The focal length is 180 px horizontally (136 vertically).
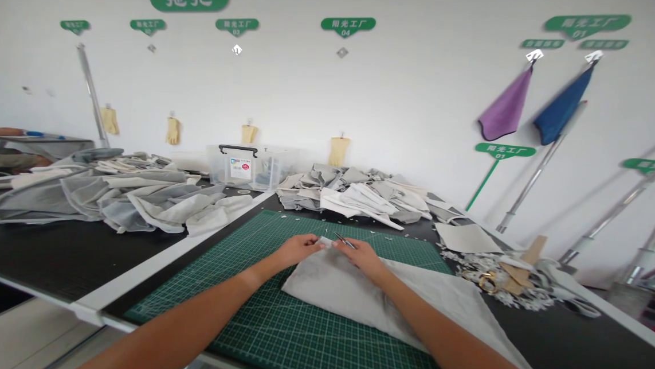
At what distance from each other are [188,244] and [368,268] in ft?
1.470

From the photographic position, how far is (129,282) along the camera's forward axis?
12.54 inches

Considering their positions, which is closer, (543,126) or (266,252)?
(266,252)

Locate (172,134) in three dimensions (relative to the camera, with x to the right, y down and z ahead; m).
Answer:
(-1.547, -0.662, 1.597)

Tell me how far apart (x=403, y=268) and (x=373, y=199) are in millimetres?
383

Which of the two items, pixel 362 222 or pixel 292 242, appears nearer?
pixel 292 242

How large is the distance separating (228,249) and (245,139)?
1.330 meters

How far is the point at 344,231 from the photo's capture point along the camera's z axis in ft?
2.041

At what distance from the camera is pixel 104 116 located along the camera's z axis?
5.790 feet

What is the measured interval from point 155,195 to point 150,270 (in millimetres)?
367

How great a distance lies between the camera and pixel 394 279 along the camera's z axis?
1.209ft

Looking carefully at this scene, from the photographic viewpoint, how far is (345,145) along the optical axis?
1.308m

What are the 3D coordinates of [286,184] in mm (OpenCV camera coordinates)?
(-242, 0, 1004)

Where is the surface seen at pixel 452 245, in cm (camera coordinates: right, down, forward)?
(41.8, 27.0, 64.3)

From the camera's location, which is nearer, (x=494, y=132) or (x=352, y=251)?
(x=352, y=251)

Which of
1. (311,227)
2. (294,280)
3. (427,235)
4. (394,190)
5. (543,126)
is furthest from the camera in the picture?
(543,126)

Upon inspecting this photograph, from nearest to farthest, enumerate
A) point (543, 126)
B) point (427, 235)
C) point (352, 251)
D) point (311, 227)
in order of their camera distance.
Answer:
point (352, 251) < point (311, 227) < point (427, 235) < point (543, 126)

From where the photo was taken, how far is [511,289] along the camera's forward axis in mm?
470

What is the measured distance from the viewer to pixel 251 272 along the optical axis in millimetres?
320

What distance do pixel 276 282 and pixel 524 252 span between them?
86.4 centimetres

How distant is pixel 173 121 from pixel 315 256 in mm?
2066

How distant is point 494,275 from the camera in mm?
518

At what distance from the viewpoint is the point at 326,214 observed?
2.487 feet
